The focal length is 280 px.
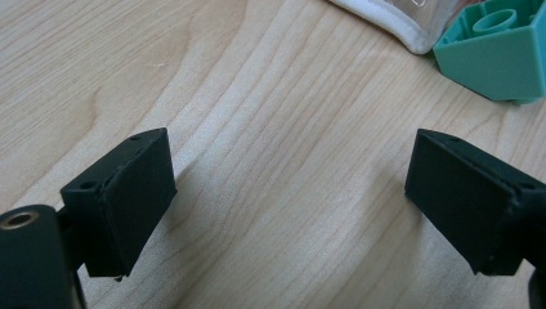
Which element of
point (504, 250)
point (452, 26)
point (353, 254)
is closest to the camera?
point (504, 250)

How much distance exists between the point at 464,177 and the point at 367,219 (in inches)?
1.41

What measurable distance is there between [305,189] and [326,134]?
0.02 metres

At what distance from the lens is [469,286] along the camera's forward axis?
3.57 inches

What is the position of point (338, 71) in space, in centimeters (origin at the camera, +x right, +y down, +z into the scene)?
(2.8, -3.6, 12.2)

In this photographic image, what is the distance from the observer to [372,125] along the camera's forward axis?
0.368ft

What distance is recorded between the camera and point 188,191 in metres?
0.10

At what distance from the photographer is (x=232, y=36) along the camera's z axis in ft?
0.42

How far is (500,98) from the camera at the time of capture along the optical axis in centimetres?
11.3

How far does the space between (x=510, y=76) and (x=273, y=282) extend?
115 mm

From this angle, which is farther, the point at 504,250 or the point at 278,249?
the point at 278,249

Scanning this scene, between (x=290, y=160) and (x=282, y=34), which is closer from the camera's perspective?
(x=290, y=160)

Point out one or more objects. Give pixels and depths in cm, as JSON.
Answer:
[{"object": "teal brick", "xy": [496, 52], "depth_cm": 10.2}]

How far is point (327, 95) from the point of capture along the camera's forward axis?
0.384 ft

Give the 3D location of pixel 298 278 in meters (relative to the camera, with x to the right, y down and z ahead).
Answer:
(0.008, 0.041, 0.091)

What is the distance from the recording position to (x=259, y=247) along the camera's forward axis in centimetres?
9.4

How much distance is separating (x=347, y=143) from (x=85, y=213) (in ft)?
0.28

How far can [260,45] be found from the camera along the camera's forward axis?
4.96 inches
